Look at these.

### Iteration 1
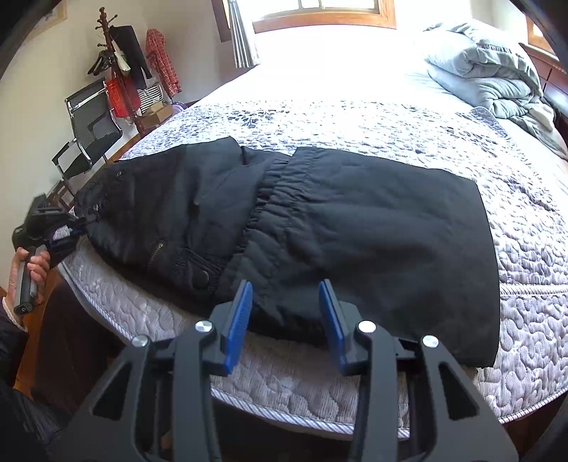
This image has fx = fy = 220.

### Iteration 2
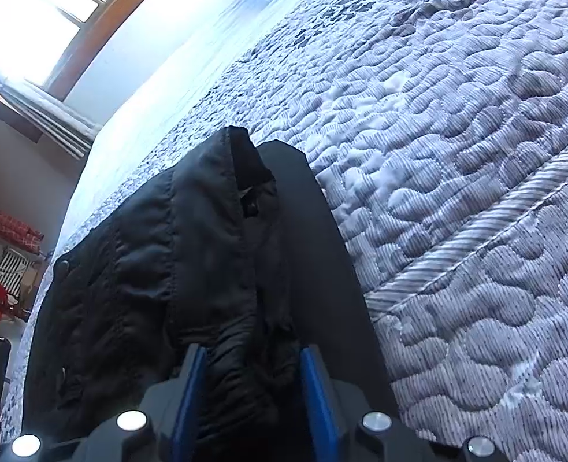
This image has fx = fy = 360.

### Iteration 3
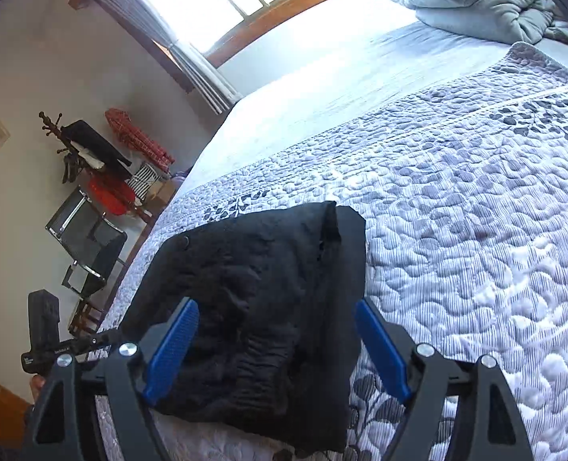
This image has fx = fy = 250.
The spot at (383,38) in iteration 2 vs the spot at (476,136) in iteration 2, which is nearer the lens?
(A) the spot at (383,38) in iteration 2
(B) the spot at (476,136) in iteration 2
B

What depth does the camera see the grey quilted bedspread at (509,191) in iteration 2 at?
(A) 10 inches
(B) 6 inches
B

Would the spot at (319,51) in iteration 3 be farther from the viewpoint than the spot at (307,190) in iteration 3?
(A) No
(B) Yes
B

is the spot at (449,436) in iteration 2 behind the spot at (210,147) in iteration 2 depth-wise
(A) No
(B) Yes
A

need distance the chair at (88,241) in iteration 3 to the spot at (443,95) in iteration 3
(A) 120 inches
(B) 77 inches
B

